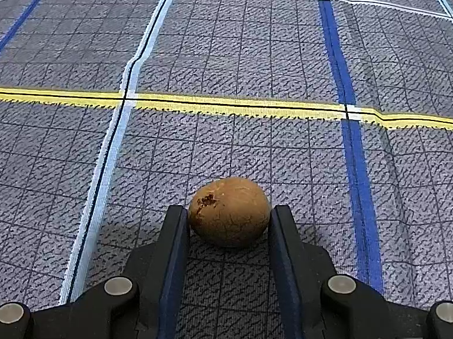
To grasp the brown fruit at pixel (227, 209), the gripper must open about 0.026 m.
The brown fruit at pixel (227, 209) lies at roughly 0.111 m from the camera.
